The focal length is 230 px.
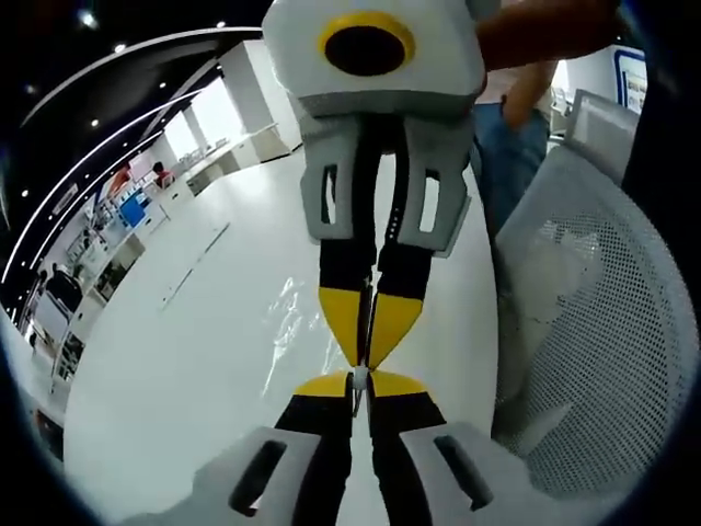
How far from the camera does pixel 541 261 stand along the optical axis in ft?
0.633

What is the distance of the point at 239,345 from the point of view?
0.269 m

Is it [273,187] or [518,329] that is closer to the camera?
[518,329]

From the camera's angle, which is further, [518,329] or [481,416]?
[518,329]

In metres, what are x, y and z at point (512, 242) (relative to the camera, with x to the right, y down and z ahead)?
(0.195, -0.030, 0.250)

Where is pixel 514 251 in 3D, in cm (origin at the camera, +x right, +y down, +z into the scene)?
(19.3, -1.8, 24.3)

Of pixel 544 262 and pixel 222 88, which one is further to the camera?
pixel 222 88

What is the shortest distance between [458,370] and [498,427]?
0.243 feet

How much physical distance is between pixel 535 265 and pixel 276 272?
1.173ft

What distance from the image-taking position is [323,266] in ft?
0.385

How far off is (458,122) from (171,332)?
0.494m

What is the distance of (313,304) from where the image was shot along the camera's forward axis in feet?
0.956

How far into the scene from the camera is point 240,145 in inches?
111.23

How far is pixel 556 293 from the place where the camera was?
0.533 ft

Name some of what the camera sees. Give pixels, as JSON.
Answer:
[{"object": "bench", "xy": [164, 362]}]

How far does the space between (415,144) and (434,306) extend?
0.628 ft

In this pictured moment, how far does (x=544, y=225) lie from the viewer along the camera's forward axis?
193mm

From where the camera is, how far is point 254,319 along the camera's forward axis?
29.6 centimetres
